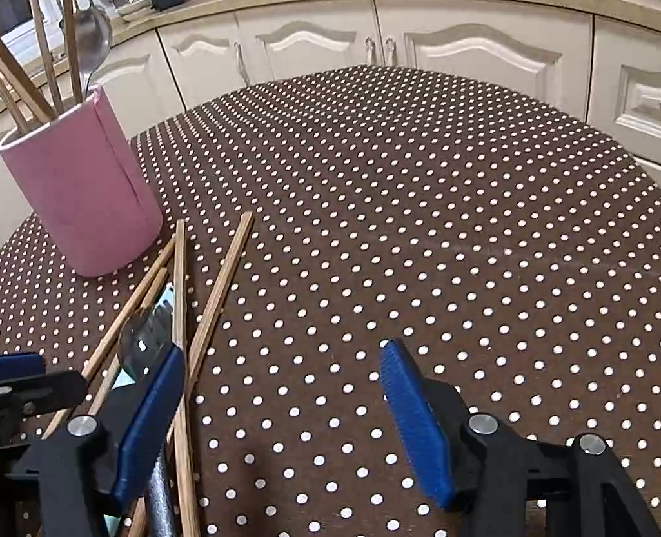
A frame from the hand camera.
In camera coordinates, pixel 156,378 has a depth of 3.6 in.
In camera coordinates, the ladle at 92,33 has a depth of 7.8 in.
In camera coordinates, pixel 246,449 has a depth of 5.7 in.
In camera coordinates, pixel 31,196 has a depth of 7.6 in.
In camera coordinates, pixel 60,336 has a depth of 8.0 in.
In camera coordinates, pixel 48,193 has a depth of 7.5 in.
